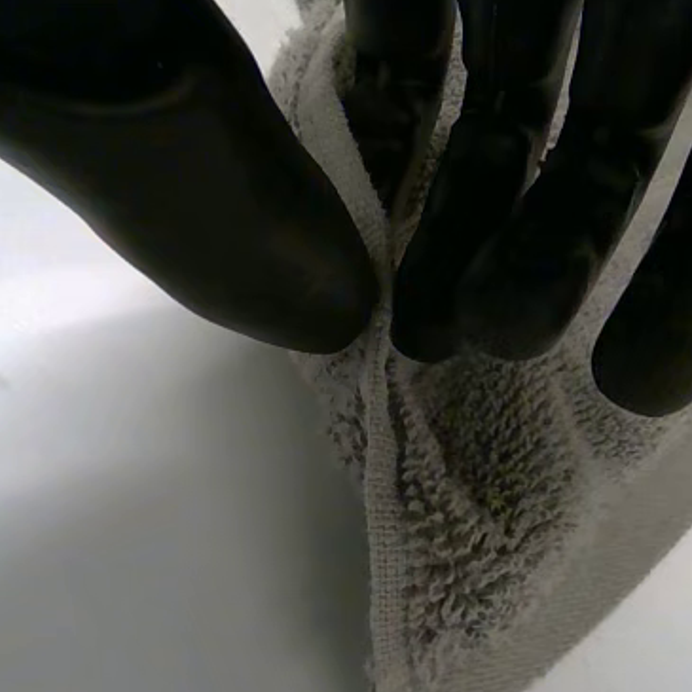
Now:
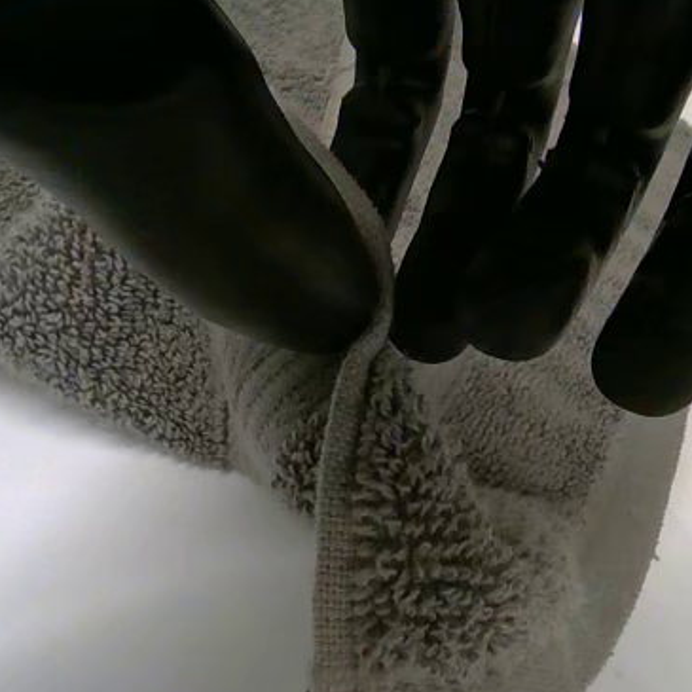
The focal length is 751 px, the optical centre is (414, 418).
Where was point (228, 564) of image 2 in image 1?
[50, 560]
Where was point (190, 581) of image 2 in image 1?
out of view
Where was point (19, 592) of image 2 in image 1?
out of view
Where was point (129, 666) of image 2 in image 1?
out of view
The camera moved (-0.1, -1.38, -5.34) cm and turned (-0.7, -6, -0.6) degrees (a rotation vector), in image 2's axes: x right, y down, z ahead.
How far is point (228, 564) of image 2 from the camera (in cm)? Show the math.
Match in image 1: (50, 560)
Lens distortion: small
Without the rotation = (50, 560) rotated by (0.7, 6, 0.6) degrees = (142, 541)
Parallax in x = 142 - 228 = -86 px
Pixels from centre = 142 - 414 = -272 px
Depth = (focal length * move right - pixels from centre * move ahead) / parallax = (751 * (-0.1) - (-272) * (-5.34)) / (-86) = (-75.1 - 1452.48) / (-86) = -1527.58 / (-86) = 17.8 cm
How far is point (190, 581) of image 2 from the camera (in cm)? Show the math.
Match in image 1: out of view, so can't triangulate
Depth by eye ~ 16.9 cm
